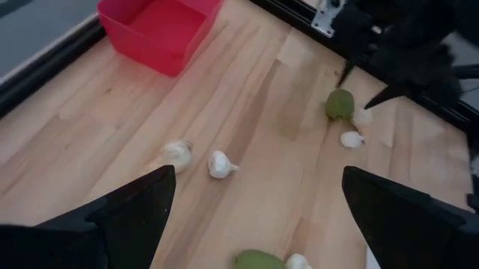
### Seen from the camera, does reaching the garlic bulb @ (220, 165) from its left put the hand between the green fruit @ (340, 103) and the garlic bulb?
a) no
b) yes
a

### The arm must reach the green fruit @ (340, 103), starting from the garlic bulb; which direction across the image is that, right or left?
a) left
b) right
b

